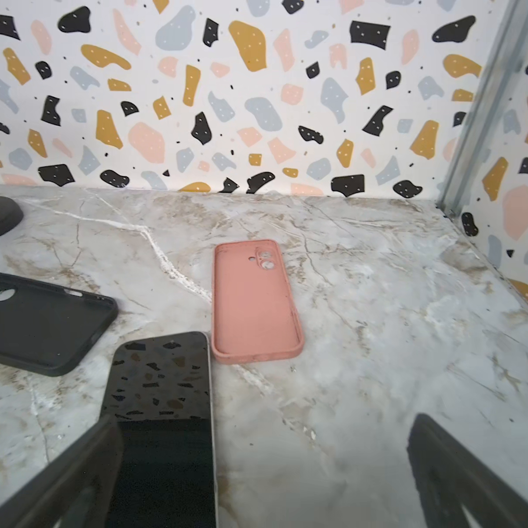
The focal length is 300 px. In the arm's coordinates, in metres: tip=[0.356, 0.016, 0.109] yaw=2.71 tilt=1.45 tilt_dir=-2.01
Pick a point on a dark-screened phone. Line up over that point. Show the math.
Dark-screened phone: at (165, 412)
Where the gripper would land: below the image
Error right in the image ≈ -0.062 m
Error up in the image ≈ 0.058 m
Image right, in the arm's axes = (cos(yaw), sin(yaw)) = (cos(2.71), sin(2.71)) = (-0.908, 0.418)
Image up, in the arm's axes = (-sin(yaw), cos(yaw)) = (-0.418, -0.908)
Move = error right × image right + error up × image up = -0.062 × (-0.908, 0.418) + 0.058 × (-0.418, -0.908) = (0.032, -0.079) m
Goal = tip + move = (0.356, 0.016) + (0.032, -0.079) = (0.388, -0.063) m
Distance to move = √(0.032² + (-0.079)²) = 0.085 m
Lined up already (within 0.02 m)? 0.085 ≥ 0.02, so no
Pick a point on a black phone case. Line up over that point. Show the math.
Black phone case: at (17, 320)
Where the gripper would land: below the image
Error right in the image ≈ -0.212 m
Error up in the image ≈ 0.139 m
Image right, in the arm's axes = (cos(yaw), sin(yaw)) = (cos(2.71), sin(2.71)) = (-0.908, 0.418)
Image up, in the arm's axes = (-sin(yaw), cos(yaw)) = (-0.418, -0.908)
Move = error right × image right + error up × image up = -0.212 × (-0.908, 0.418) + 0.139 × (-0.418, -0.908) = (0.134, -0.215) m
Goal = tip + move = (0.356, 0.016) + (0.134, -0.215) = (0.490, -0.199) m
Distance to move = √(0.134² + (-0.215)²) = 0.253 m
Lined up already (within 0.02 m)? 0.253 ≥ 0.02, so no
